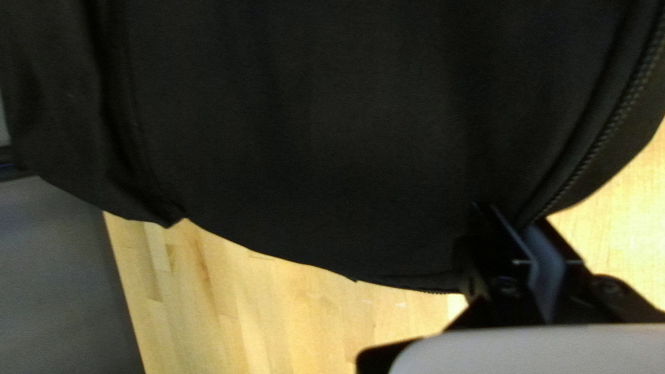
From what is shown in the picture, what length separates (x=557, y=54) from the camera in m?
0.126

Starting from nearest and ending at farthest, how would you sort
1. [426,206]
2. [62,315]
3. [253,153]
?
[426,206] < [253,153] < [62,315]

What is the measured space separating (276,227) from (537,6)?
0.128m

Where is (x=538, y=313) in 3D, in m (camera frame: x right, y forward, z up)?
(0.049, 0.105, -0.030)

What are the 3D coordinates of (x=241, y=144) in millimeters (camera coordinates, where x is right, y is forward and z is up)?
(-39, 190, 18)

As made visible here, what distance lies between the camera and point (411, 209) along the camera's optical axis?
160 mm

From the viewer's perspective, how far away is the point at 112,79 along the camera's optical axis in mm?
215

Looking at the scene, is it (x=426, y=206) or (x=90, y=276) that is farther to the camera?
(x=90, y=276)

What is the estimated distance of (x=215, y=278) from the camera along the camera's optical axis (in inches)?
15.76

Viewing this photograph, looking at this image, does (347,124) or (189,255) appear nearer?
(347,124)

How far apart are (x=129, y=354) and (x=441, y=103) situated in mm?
645

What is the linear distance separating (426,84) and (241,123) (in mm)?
81

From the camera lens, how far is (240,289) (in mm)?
384

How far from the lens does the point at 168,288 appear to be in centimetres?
44.8

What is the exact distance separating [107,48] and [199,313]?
0.291 meters

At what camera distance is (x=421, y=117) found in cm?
14.9

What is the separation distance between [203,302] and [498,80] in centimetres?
36.4

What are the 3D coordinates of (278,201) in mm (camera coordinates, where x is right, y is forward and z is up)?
(-24, 189, -6)

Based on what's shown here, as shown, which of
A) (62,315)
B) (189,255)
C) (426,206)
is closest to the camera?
(426,206)

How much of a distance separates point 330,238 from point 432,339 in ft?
0.341

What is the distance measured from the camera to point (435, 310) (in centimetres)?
28.2

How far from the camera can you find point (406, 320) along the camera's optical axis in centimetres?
29.7

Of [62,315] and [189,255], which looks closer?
[189,255]
